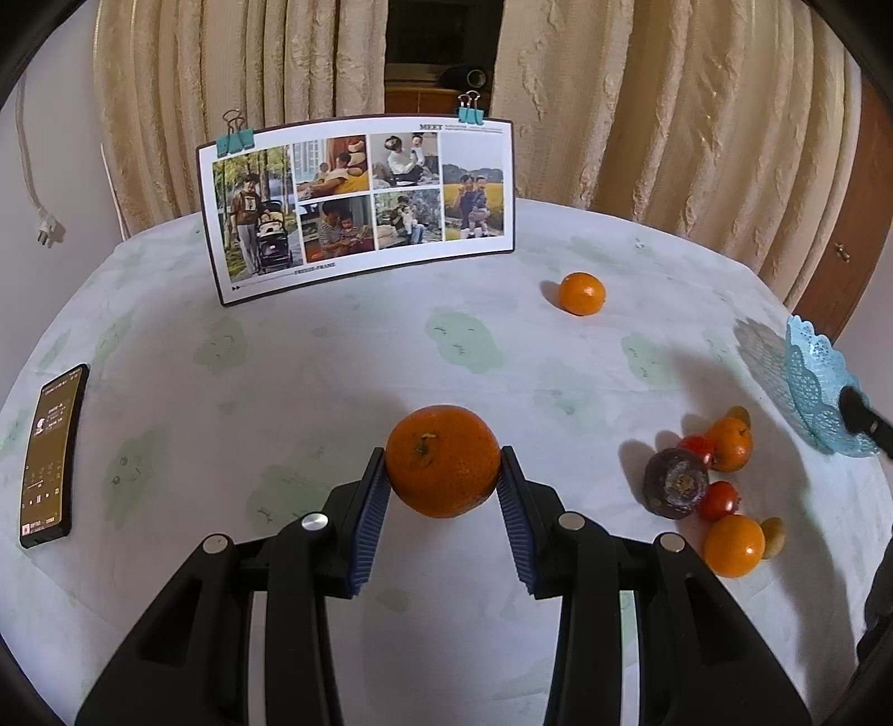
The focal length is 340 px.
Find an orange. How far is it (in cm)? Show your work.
Location: (441, 454)
Edges: (385, 461), (500, 461)
Size in the image = 500 - 385 = 115 px
True size ≈ 3.6 cm
Depth = focal length × true size / size in the image = 340 × 3.6 / 115 = 10.6 cm
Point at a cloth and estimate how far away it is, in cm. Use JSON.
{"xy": [227, 419], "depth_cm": 17.7}
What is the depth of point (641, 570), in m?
0.06
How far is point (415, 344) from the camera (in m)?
0.23
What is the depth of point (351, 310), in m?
0.26
